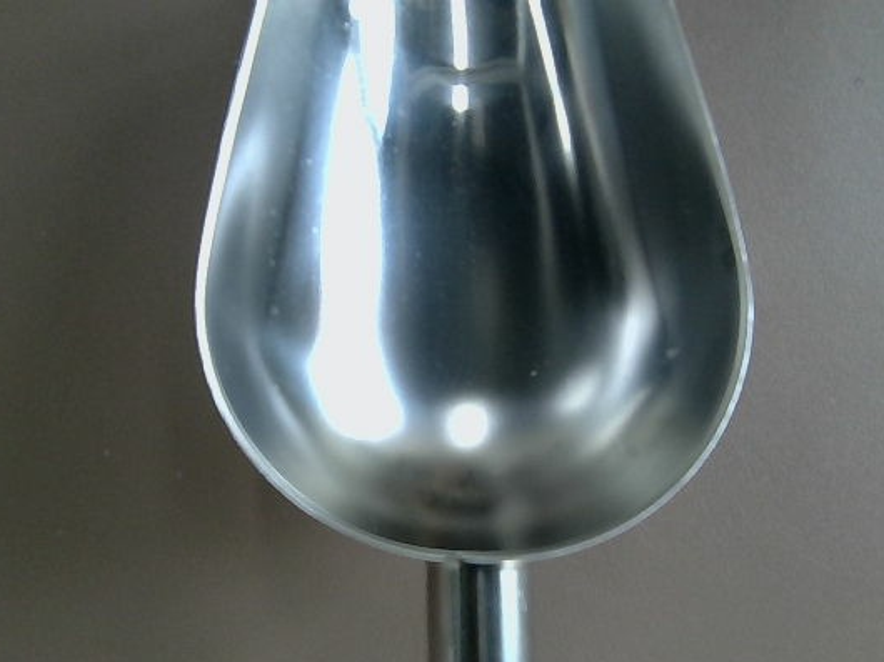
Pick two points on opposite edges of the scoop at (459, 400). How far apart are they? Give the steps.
Real size ≈ 9.5 cm
Endpoints: (215, 400), (734, 400)
Size in the image = 734 - 215 = 519 px
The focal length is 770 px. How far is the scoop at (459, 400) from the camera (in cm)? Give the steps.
Depth = focal length · real size / size in the image = 770 · 9.5 / 519 = 14.1 cm
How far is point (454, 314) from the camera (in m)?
0.152
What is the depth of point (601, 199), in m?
0.159
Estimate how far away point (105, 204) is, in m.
0.198
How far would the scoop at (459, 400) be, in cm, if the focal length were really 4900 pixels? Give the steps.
Depth = focal length · real size / size in the image = 4900 · 9.5 / 519 = 89.7 cm
